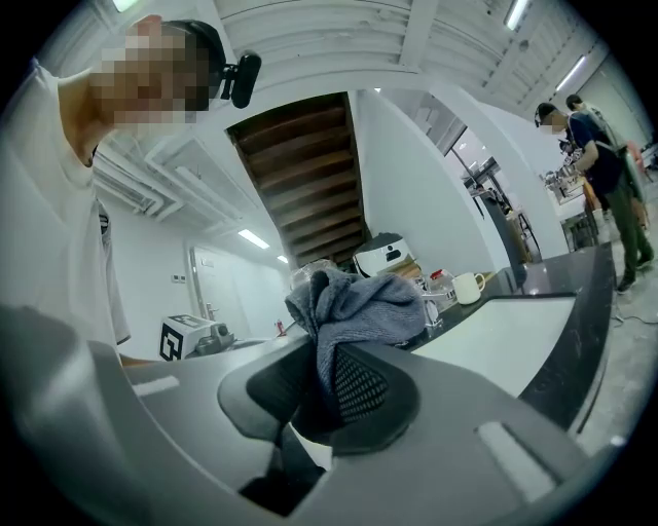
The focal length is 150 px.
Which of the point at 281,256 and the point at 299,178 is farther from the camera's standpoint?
the point at 281,256

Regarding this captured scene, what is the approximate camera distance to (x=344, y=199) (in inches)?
80.29

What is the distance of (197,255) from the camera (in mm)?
1960

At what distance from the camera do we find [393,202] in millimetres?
1544

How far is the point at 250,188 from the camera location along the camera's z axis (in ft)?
6.202

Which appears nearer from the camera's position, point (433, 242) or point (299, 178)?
point (433, 242)

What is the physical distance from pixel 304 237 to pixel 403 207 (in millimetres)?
1492

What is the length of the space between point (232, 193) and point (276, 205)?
82.4 centimetres

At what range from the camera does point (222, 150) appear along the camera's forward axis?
1.206 m

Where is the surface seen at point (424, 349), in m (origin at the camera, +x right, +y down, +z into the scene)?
(0.270, 0.251, 0.350)

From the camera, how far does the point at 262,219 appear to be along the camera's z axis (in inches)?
110.01

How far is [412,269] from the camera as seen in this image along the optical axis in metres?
1.171

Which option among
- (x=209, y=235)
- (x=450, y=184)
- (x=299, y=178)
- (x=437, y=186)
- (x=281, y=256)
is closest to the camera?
(x=450, y=184)

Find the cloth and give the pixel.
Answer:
(354, 305)

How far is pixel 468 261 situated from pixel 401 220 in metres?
0.801

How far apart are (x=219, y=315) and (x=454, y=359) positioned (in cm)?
260.3

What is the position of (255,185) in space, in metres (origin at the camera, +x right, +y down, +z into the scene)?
(-0.788, -0.824, 1.565)

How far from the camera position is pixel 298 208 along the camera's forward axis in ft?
6.667
